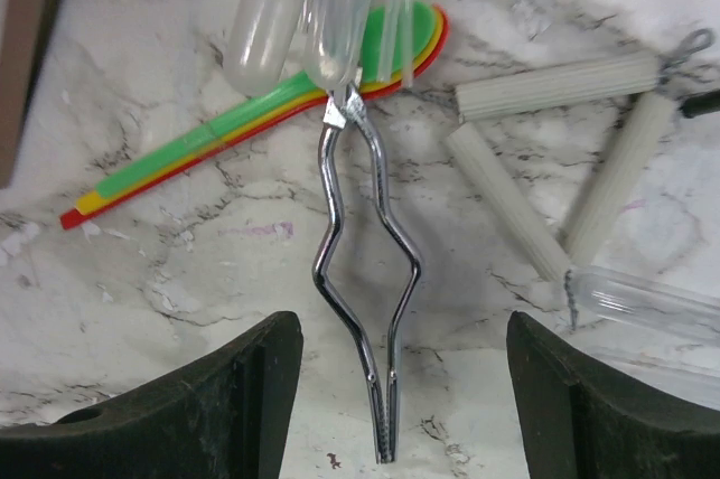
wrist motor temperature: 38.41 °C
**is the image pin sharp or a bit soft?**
a bit soft

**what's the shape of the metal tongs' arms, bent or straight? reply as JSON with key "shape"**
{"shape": "bent"}

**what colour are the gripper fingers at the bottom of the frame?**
They're black.

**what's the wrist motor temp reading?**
38.41 °C

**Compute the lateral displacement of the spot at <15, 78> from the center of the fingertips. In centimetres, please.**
From here, 11.7 cm left.

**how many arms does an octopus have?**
eight

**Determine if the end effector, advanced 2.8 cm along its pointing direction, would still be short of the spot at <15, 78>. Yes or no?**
Yes.

